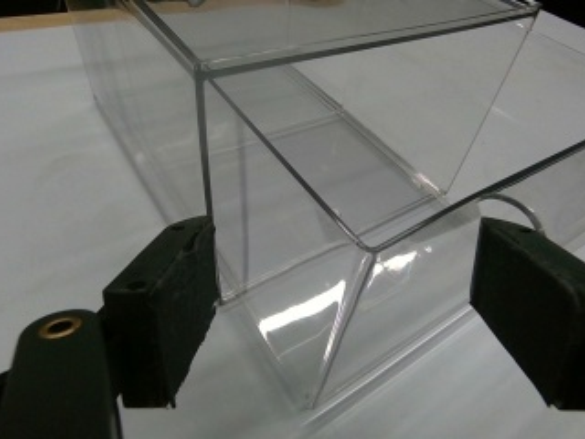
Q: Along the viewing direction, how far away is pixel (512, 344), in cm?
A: 8.2 centimetres or so.
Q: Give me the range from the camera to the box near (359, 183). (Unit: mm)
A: 244 millimetres or so.
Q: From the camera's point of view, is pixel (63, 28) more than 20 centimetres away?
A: Yes.
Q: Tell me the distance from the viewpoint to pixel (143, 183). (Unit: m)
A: That's 0.228 metres.
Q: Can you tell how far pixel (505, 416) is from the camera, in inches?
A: Approximately 6.2 inches.
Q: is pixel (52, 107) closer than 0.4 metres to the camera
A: Yes.
